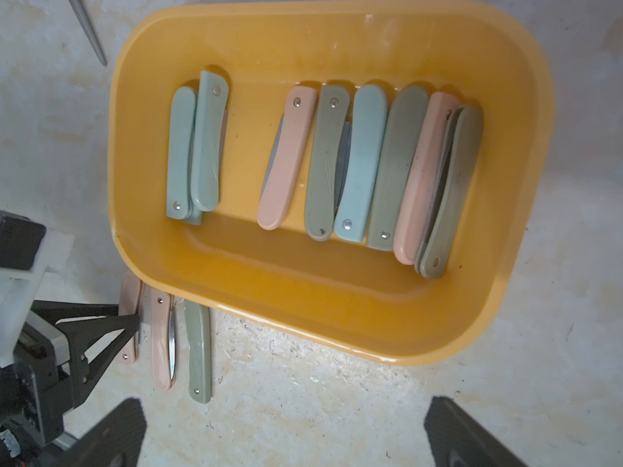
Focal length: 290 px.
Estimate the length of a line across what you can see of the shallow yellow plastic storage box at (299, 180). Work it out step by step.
True size ≈ 24.4 cm
Endpoints: (108, 178), (537, 183)
Apparent size = √((537 - 108)² + (183 - 178)²) = 429 px
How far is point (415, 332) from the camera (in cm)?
17.2
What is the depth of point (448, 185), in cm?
17.5
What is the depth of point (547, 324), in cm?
18.6
